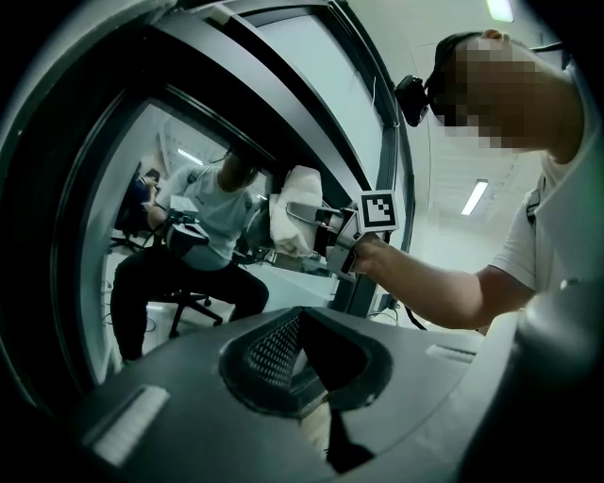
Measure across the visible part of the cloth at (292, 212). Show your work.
Physical size ≈ 16.9 cm
Edges: (286, 253), (301, 166)
Apparent size = √((301 − 286)² + (253 − 166)²) = 88 px
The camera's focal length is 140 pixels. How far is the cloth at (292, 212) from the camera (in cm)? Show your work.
Distance = focal length × physical size ÷ apparent size = 140 × 16.9 ÷ 88 = 26.9 cm
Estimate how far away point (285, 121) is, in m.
0.17
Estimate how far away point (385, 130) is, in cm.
73.4
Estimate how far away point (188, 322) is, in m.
0.81
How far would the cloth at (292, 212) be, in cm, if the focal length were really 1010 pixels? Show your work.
Distance = focal length × physical size ÷ apparent size = 1010 × 16.9 ÷ 88 = 194.0 cm
